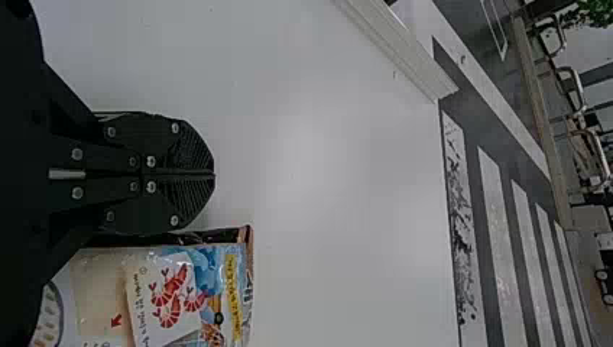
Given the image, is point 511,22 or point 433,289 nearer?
point 433,289

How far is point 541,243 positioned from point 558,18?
560.9cm

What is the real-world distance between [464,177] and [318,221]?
267.0 centimetres

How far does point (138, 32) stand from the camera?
21.6cm

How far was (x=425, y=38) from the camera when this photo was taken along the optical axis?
0.621 m

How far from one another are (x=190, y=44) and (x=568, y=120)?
7.883m

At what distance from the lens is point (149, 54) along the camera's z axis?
0.219 meters

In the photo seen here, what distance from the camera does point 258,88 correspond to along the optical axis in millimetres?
280

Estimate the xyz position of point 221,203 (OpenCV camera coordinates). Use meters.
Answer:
(-0.065, 0.022, 0.227)

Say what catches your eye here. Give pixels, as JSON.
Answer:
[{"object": "bag", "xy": [172, 297]}]

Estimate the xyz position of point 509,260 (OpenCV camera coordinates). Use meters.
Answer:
(1.842, 0.827, 2.896)

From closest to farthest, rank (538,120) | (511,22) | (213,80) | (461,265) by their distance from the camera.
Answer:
1. (213,80)
2. (461,265)
3. (538,120)
4. (511,22)

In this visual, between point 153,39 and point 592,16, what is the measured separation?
888.7cm

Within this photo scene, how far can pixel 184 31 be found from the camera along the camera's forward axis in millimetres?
242

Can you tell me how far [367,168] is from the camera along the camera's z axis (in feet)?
1.199

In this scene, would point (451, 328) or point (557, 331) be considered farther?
point (557, 331)

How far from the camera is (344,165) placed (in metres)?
0.337

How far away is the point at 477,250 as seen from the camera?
8.025 feet
